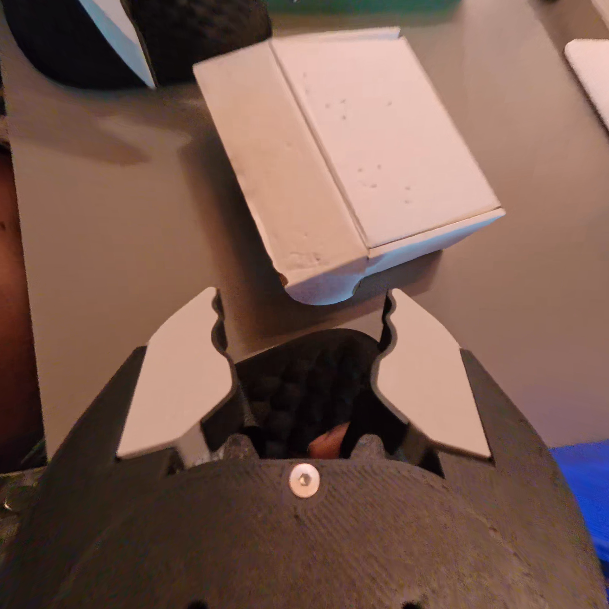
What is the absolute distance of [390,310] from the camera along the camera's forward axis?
0.358ft

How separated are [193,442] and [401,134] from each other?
0.20 metres

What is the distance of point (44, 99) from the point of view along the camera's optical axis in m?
0.18

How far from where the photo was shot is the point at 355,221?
0.469ft

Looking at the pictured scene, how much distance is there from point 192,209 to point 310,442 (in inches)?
6.73

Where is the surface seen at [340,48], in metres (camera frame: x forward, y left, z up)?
(0.170, -0.024, 0.171)

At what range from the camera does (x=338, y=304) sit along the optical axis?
0.19 metres

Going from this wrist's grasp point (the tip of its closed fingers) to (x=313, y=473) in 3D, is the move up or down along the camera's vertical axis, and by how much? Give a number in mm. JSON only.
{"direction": "down", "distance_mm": 42}

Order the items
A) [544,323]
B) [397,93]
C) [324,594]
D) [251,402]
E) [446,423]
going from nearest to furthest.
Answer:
[324,594]
[446,423]
[251,402]
[397,93]
[544,323]

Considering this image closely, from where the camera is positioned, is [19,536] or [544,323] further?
[544,323]

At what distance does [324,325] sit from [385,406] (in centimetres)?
11.3

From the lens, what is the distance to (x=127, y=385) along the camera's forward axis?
7.3 centimetres

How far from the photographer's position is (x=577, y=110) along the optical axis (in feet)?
0.97

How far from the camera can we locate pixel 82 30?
6.95 inches

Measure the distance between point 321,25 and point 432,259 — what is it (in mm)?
253

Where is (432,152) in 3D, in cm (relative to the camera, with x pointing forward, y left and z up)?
(16.4, -8.2, 9.7)

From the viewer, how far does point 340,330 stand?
17.1cm

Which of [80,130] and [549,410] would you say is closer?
[80,130]

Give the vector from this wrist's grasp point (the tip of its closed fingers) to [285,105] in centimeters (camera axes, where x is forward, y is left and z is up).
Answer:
(0.9, 1.1, 11.2)

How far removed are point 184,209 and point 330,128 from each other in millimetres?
111

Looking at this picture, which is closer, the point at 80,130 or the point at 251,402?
the point at 251,402

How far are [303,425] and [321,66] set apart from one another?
8.75 inches

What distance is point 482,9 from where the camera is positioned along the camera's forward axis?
1.007 ft

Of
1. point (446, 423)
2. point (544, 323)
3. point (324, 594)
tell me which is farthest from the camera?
point (544, 323)

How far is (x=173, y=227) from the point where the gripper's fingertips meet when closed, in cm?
10.5

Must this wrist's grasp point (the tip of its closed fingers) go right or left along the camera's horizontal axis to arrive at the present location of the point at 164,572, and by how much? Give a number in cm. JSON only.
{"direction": "left", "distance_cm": 2.1}

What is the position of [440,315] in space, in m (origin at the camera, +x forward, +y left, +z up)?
(0.201, -0.107, -0.009)
